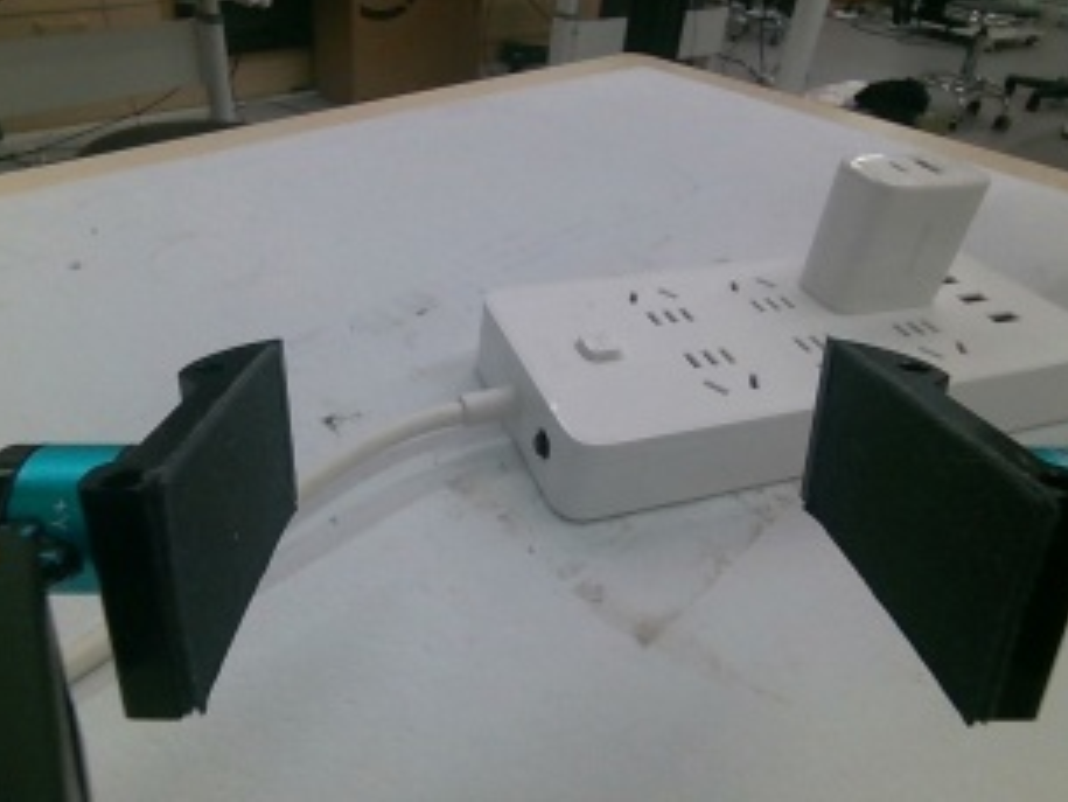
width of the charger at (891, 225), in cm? 4.8
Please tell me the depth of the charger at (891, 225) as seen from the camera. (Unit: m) 0.252
